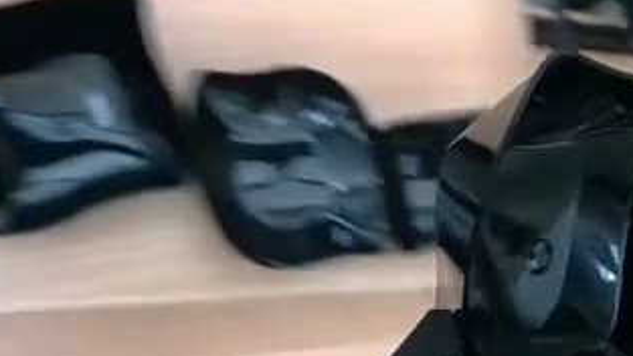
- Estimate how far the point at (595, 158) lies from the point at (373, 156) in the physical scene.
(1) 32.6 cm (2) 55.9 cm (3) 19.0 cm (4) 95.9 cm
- (3) 19.0 cm
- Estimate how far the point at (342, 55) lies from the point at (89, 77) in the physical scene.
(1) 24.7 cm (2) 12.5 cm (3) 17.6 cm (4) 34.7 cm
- (2) 12.5 cm
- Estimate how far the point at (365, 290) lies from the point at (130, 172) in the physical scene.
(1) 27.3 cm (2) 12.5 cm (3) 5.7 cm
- (2) 12.5 cm
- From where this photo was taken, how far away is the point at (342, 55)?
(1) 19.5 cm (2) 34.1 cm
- (2) 34.1 cm
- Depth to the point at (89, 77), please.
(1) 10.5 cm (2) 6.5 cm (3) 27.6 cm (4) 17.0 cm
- (3) 27.6 cm
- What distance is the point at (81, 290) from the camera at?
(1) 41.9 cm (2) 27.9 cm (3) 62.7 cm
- (2) 27.9 cm
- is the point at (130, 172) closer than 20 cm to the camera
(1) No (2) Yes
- (1) No
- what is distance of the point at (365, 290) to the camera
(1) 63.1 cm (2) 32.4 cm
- (2) 32.4 cm
